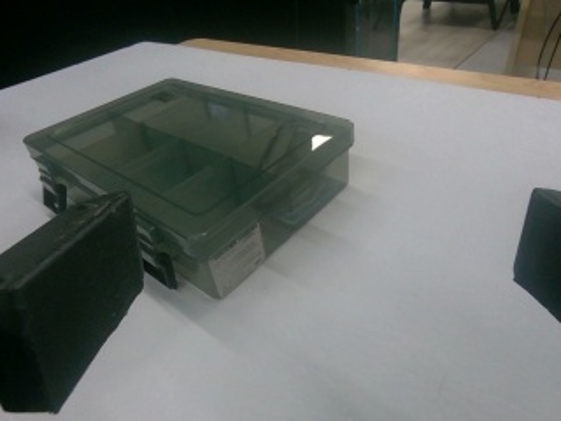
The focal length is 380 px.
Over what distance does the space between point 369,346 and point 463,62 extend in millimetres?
2553

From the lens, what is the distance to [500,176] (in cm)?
25.4

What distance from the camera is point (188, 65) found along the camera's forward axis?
0.53m

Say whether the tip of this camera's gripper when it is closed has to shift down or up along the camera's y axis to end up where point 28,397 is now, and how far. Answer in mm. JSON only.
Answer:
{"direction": "down", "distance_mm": 22}

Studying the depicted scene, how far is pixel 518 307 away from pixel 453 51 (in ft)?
8.93

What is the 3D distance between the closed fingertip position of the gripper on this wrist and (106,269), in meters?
0.06

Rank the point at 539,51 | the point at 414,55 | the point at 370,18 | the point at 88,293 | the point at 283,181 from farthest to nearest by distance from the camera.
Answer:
the point at 414,55
the point at 370,18
the point at 539,51
the point at 283,181
the point at 88,293

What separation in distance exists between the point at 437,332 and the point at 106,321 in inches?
5.77

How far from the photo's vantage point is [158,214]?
7.52 inches

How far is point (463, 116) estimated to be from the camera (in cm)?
32.7

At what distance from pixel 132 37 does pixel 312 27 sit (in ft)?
2.52

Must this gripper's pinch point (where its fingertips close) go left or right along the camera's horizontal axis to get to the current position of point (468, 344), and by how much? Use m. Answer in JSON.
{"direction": "right", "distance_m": 0.069}

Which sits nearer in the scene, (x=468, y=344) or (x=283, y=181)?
(x=468, y=344)

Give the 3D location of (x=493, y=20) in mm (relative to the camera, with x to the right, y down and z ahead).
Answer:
(1647, -1473, 2840)

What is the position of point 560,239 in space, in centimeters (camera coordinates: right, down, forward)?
(5.2, 0.5, 6.8)

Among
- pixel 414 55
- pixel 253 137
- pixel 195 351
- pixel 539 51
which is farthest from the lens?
pixel 414 55

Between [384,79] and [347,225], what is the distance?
242 millimetres

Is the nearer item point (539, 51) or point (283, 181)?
point (283, 181)

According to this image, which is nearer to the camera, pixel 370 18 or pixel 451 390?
pixel 451 390

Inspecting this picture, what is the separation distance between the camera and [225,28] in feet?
3.75

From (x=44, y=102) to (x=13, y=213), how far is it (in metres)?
0.24

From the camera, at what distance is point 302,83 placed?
0.43 meters

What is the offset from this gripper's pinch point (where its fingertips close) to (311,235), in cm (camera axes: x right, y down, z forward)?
(0.4, 0.9, 12.1)

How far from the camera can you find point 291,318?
7.38 inches

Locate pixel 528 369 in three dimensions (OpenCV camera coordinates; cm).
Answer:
(10.3, 6.6, 15.1)

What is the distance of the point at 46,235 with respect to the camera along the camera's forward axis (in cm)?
7.1

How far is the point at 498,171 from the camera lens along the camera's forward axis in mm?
260
